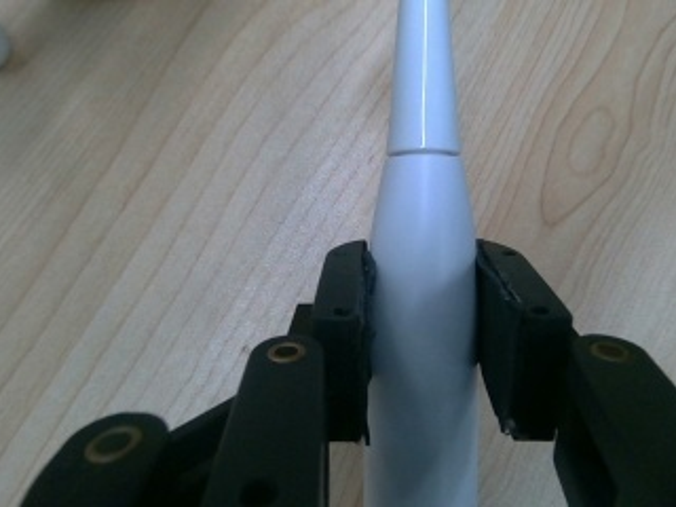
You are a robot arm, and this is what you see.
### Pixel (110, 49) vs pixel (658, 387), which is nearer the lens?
pixel (658, 387)

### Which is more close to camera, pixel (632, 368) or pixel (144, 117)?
pixel (632, 368)

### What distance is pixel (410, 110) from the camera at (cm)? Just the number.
9.3

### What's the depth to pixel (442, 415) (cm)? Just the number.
9.1

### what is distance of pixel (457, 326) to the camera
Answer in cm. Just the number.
9.2

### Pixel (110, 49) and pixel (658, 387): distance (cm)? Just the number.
16.9

